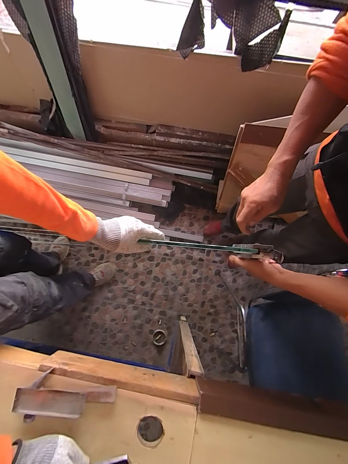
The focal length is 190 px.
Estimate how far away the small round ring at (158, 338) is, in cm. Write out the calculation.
Edges: (159, 329), (159, 346)
True size ≈ 10.5 cm
Size in pixels = 346 - 329 = 17 px
Depth = focal length × true size / size in pixels = 190 × 10.5 / 17 = 117.4 cm
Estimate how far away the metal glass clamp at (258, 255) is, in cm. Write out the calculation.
Edges: (233, 246), (283, 254)
True size ≈ 12.2 cm
Size in pixels = √((283 - 233)² + (254 - 246)²) = 51 px
Depth = focal length × true size / size in pixels = 190 × 12.2 / 51 = 45.5 cm
